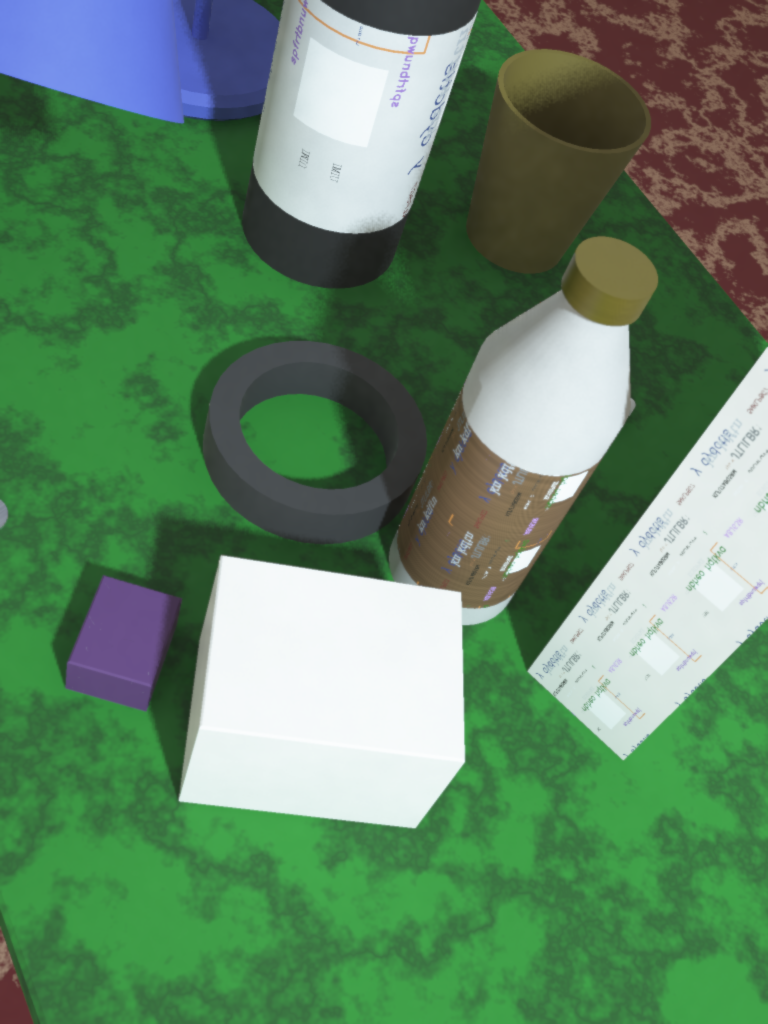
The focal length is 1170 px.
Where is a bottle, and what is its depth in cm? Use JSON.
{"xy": [526, 433], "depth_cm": 42.4}
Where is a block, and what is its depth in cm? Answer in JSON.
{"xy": [123, 643], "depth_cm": 45.8}
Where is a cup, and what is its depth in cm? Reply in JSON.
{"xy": [546, 171], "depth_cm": 61.3}
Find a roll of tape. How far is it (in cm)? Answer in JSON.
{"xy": [290, 499], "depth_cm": 51.7}
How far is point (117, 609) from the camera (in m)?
0.465
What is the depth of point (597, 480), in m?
0.602
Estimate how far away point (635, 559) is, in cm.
44.0
